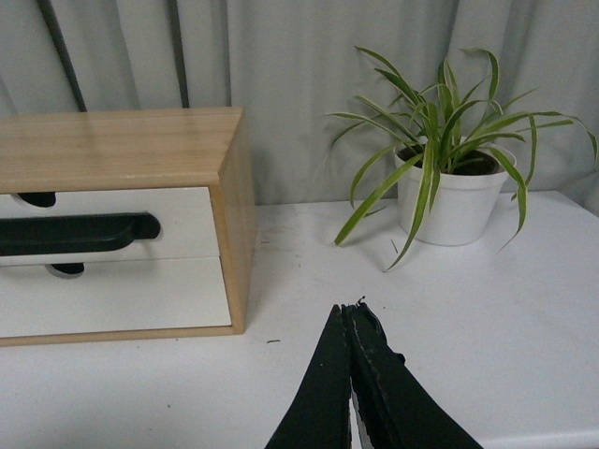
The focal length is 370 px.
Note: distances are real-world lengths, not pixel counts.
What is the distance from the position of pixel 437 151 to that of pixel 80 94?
0.544 meters

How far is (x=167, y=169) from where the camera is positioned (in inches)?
13.47

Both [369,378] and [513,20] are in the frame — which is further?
[513,20]

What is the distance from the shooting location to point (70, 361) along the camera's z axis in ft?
1.367

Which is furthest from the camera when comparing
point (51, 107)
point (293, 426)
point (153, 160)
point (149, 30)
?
point (51, 107)

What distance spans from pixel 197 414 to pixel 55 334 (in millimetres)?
205

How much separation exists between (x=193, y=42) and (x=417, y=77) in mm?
352

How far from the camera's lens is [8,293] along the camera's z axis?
390 millimetres

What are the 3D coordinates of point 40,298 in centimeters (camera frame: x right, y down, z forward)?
(-27.8, 7.5, 39.6)

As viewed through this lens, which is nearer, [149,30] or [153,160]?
[153,160]

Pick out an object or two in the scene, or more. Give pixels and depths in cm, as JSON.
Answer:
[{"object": "drawer", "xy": [182, 210], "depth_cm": 34.9}, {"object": "white pot", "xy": [454, 207], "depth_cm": 53.3}]

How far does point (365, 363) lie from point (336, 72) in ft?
1.887

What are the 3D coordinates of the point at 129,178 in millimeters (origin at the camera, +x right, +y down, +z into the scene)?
(-152, -46, 332)

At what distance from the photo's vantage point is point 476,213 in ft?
1.787

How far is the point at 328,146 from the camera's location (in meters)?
0.648

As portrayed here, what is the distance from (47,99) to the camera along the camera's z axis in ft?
1.842

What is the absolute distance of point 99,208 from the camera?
1.132 ft

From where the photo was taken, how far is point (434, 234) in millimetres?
573
